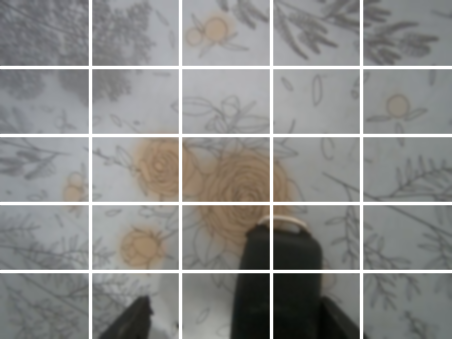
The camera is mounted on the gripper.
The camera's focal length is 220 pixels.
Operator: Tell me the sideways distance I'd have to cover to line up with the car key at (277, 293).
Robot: 1.6 cm to the right to line up with the car key at (277, 293).
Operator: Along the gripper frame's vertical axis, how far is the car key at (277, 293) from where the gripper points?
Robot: Target offset 2.0 cm up.
